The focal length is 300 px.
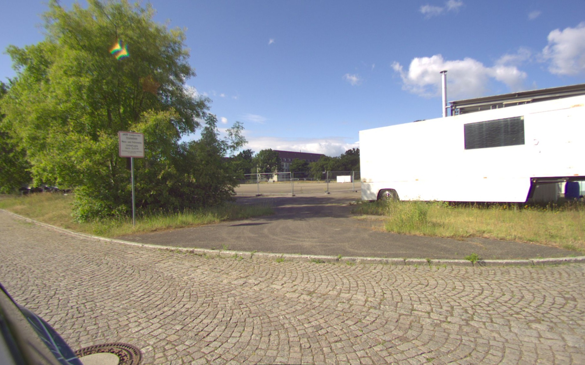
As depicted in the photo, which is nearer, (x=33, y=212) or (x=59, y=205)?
(x=33, y=212)

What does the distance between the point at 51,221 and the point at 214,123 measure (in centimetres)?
762

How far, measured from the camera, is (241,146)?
14520 mm

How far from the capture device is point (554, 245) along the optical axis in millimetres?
6080

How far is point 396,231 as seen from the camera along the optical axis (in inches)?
309

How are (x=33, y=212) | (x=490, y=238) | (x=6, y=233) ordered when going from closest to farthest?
(x=490, y=238) → (x=6, y=233) → (x=33, y=212)

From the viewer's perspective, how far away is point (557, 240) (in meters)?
6.29

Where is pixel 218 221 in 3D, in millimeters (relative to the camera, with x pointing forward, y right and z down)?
(10711, -2458, 1372)

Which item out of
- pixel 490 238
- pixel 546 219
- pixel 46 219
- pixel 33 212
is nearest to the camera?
pixel 490 238

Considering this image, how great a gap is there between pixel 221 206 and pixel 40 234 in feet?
20.1

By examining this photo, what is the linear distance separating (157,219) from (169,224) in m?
0.85

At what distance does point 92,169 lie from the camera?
32.2ft

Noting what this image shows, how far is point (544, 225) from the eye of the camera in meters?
7.70

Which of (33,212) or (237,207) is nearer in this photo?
(237,207)

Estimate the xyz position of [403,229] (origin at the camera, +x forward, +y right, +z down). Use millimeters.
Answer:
(7831, 2980, 1211)

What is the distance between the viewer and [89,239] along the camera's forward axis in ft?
28.1

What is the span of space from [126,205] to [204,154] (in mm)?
4197

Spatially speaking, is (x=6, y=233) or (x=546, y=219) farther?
(x=6, y=233)

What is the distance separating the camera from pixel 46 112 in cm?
1101

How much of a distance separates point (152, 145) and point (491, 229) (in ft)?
37.3

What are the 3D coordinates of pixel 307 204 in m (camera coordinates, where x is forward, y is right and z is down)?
(18.64, 1.23, 1.36)

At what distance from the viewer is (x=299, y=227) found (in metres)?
9.37

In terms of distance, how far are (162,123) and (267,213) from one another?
539 cm
